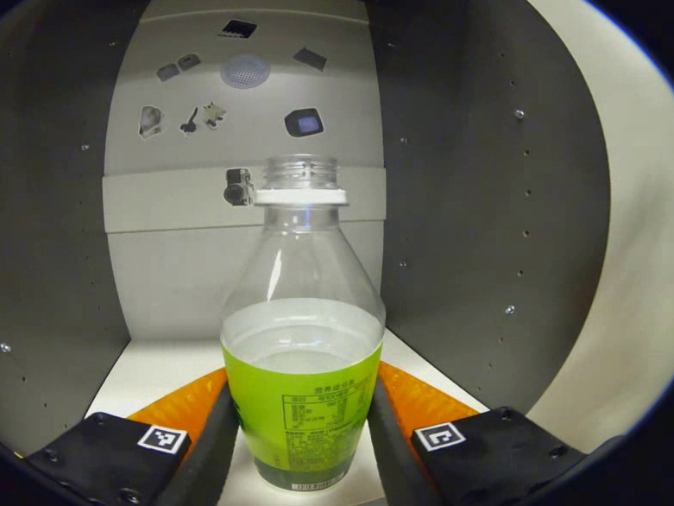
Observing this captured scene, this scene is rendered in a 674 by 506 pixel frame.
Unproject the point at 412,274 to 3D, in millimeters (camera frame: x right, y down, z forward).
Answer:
(88, 28, 308)

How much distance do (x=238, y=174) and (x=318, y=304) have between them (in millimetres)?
253

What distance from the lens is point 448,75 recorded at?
20.5cm

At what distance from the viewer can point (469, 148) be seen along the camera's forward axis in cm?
21.0

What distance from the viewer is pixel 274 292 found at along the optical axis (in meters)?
0.092

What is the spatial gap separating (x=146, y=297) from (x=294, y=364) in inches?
11.67

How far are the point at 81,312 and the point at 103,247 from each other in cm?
10.1

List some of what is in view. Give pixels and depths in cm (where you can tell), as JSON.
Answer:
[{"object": "cabinet", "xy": [35, 270]}, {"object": "bottle", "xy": [301, 374], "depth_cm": 8.3}]

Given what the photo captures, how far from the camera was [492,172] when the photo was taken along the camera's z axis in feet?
0.630

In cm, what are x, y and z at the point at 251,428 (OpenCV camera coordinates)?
(-3.4, 9.0, 9.6)

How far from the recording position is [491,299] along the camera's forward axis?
0.204m

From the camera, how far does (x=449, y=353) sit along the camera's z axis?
0.250 m

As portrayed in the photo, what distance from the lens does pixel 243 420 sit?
0.098 meters

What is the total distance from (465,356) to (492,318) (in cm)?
5.6

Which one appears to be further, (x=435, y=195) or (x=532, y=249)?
(x=435, y=195)

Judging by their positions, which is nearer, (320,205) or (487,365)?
(320,205)

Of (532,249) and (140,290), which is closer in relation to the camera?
(532,249)

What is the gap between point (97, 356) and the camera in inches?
7.31
